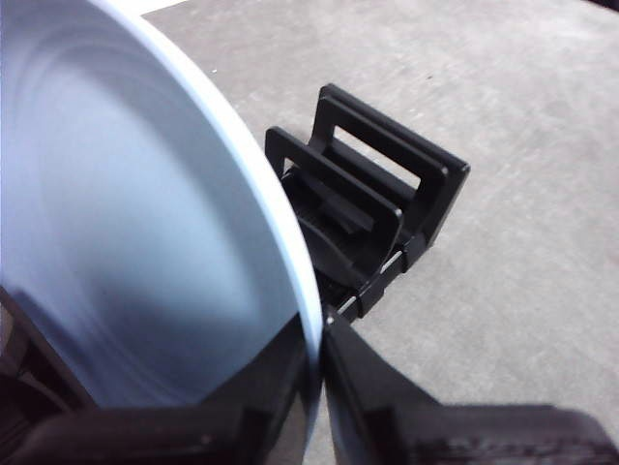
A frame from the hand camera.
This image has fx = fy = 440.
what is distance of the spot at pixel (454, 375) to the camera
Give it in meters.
0.272 m or so.
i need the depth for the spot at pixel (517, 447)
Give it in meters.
Maybe 0.052 m.
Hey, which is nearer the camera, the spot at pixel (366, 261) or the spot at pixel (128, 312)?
Pretty sure it's the spot at pixel (128, 312).
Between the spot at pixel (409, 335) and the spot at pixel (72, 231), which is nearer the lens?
The spot at pixel (72, 231) is closer to the camera.
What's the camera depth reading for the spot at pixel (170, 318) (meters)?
I'd say 0.163 m.
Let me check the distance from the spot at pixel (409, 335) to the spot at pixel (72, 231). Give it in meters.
They're about 0.205 m apart.
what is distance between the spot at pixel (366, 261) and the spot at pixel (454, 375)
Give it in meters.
It's about 0.088 m.
